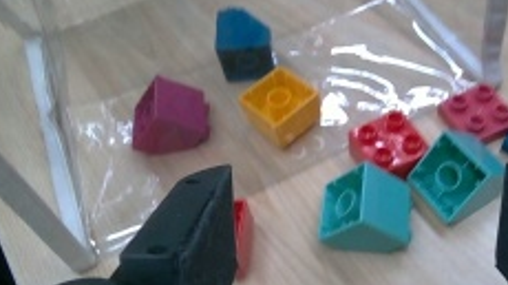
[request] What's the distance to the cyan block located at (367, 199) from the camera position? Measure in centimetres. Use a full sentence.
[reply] From where the picture was taken, the cyan block located at (367, 199) is about 21.0cm away.
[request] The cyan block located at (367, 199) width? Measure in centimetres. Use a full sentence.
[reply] From the image, the width of the cyan block located at (367, 199) is estimated at 4.2cm.
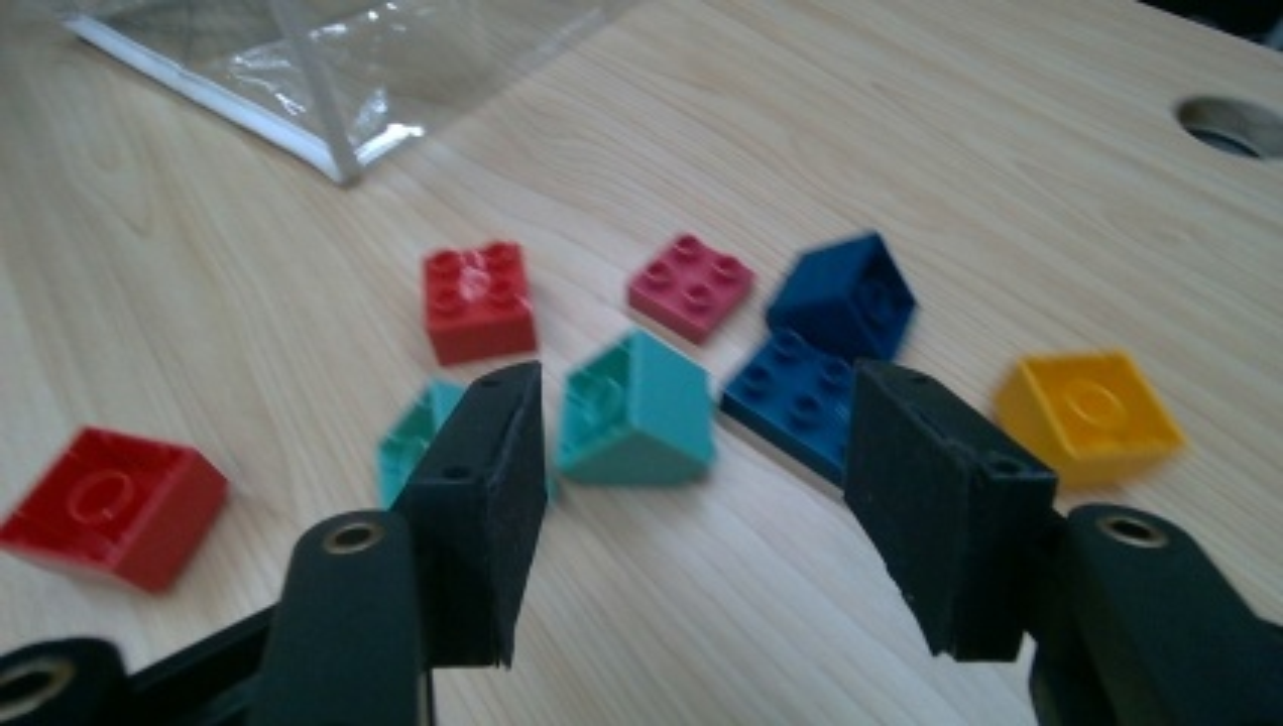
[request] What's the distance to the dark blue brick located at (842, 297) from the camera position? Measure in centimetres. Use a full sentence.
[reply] From where the picture was taken, the dark blue brick located at (842, 297) is about 18.6cm away.
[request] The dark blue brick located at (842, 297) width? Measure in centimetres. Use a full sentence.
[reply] From the image, the width of the dark blue brick located at (842, 297) is estimated at 4.0cm.
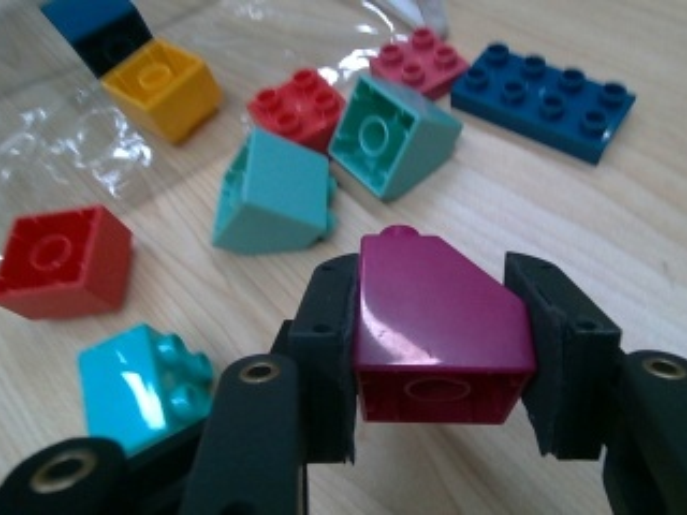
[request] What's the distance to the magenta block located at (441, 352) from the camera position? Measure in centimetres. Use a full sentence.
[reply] From where the picture was taken, the magenta block located at (441, 352) is about 8.2cm away.
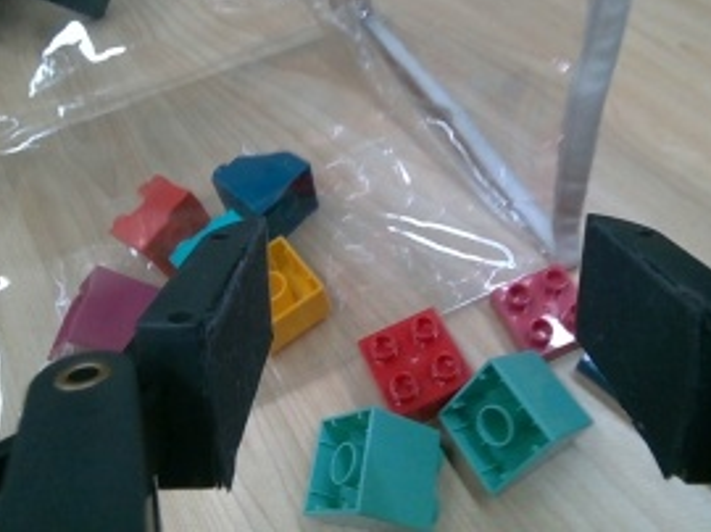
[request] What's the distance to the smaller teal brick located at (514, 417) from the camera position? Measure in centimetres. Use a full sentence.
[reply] From where the picture was taken, the smaller teal brick located at (514, 417) is about 18.2cm away.
